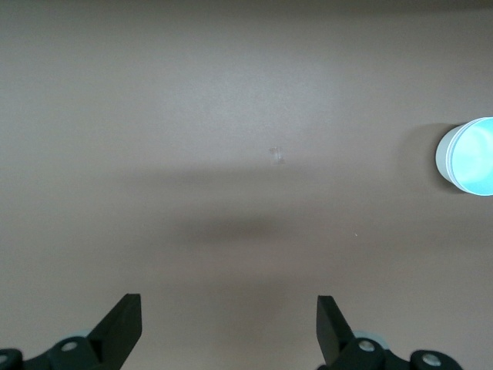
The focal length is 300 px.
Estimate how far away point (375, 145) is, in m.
0.502
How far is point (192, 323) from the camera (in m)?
0.554
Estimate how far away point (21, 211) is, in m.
0.508
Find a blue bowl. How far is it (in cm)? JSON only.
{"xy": [471, 156], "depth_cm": 49.6}
